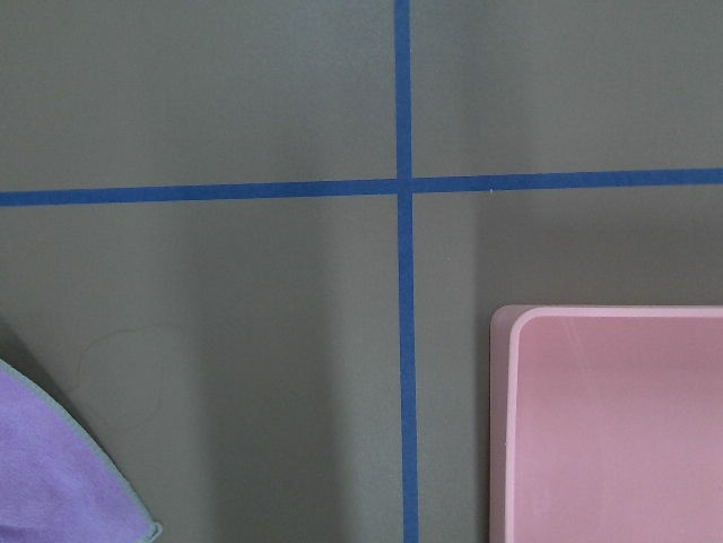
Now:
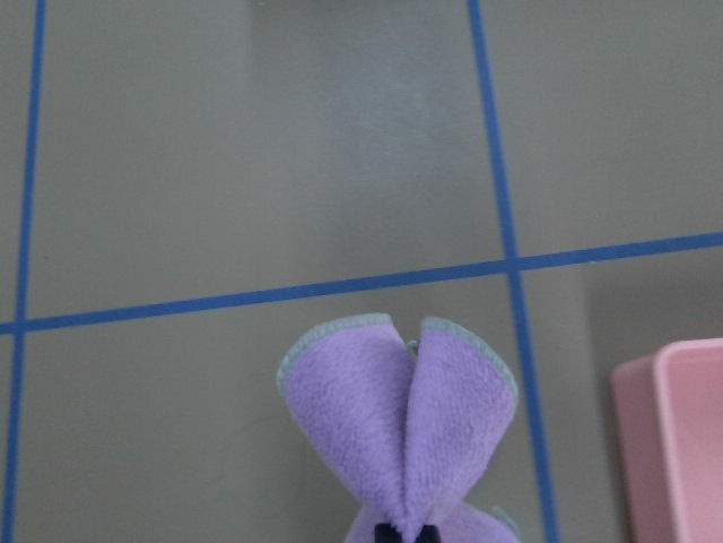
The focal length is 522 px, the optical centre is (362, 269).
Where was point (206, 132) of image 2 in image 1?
out of view
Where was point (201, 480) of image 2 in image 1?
[52, 390]
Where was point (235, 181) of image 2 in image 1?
[91, 52]
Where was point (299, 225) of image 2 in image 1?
[166, 115]
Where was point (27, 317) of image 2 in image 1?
out of view
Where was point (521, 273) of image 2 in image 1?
[413, 195]
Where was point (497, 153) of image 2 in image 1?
[406, 46]
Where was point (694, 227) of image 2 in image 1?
[613, 161]
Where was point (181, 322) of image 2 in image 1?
[28, 219]
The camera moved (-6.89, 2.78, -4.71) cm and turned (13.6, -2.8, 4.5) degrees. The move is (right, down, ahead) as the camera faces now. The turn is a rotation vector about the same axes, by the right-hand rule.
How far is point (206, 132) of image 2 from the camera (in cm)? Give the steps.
Match in image 1: out of view, so can't triangulate
Depth ≈ 44.8 cm
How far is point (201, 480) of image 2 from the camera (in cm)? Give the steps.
Match in image 1: (52, 390)
Lens distortion: small
Without the rotation = (52, 390) rotated by (-13.6, 2.8, -4.5) degrees = (75, 551)
Shift in x = 75 - 201 = -126 px
Pixels from centre = 75 - 362 = -287 px
Depth = (focal length · move right - pixels from centre · move ahead) / shift = (522 · (-6.89) - (-287) · (-4.71)) / (-126) = (-3596.58 - 1351.77) / (-126) = -4948.35 / (-126) = 39.3 cm
